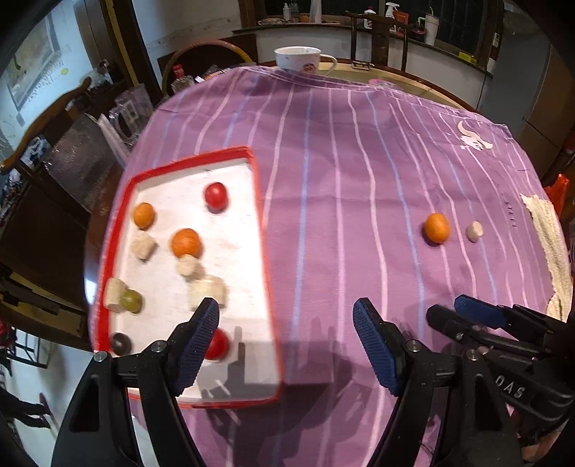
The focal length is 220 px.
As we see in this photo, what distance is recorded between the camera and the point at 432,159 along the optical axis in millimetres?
289

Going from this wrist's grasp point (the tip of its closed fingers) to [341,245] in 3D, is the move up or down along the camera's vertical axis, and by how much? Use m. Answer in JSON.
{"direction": "up", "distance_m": 0.031}

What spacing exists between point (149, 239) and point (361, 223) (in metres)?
0.25

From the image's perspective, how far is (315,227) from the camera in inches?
9.50

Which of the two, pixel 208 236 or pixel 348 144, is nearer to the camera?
pixel 208 236

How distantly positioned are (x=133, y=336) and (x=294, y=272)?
19.8 centimetres

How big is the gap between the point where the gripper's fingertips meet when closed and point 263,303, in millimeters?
80

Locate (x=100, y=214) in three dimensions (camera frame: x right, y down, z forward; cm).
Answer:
(-37.9, -5.4, 32.7)

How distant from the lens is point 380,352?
0.250 ft

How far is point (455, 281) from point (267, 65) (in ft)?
2.88

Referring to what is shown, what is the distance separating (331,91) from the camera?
0.41m

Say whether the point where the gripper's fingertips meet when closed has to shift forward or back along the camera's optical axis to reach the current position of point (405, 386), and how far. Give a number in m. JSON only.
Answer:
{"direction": "back", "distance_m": 0.078}

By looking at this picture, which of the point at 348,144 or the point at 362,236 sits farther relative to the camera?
the point at 348,144

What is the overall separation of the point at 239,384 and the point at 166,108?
1.466ft

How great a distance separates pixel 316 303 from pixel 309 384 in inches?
3.07

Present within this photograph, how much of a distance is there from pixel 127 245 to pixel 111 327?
0.11m

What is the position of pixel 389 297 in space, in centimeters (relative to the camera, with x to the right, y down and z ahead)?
(10.3, 5.5, 19.9)

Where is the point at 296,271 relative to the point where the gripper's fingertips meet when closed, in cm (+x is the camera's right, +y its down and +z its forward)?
(1.0, -0.5, 8.8)

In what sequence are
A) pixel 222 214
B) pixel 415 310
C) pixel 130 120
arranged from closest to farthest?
1. pixel 415 310
2. pixel 222 214
3. pixel 130 120

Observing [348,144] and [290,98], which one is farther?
[290,98]

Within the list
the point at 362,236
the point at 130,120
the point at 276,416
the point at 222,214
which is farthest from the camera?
the point at 130,120

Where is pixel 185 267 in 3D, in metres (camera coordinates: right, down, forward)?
(-0.097, 0.025, 0.196)

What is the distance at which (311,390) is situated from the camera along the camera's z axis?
16.3 cm

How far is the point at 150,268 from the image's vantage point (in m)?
0.23

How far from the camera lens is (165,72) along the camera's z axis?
114.5 cm

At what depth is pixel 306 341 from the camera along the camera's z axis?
0.18m

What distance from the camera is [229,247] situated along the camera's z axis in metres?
0.23
